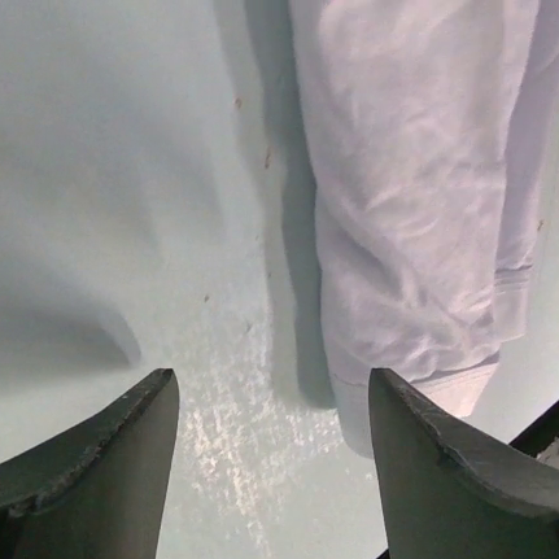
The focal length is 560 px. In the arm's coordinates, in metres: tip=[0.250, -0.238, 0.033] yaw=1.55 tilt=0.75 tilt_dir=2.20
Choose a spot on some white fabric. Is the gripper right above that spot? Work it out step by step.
White fabric: at (416, 68)
Going straight down, the gripper lands at: (220, 346)
Gap right in the picture ≈ 0.051 m
Gap up in the picture ≈ 0.076 m
Picture right, in the arm's axes = (cos(yaw), sin(yaw)) = (cos(1.55), sin(1.55)) = (0.021, 1.000)
Picture up, in the arm's axes = (-sin(yaw), cos(yaw)) = (-1.000, 0.021)
Move = gap right × picture right + gap up × picture up = 0.051 × (0.021, 1.000) + 0.076 × (-1.000, 0.021) = (-0.075, 0.053) m
New position = tip + move = (0.250, -0.238) + (-0.075, 0.053) = (0.175, -0.185) m
Length of the move = √((-0.075)² + 0.053²) = 0.092 m
Lined up (within 0.02 m)? 0.092 ≥ 0.02, so no
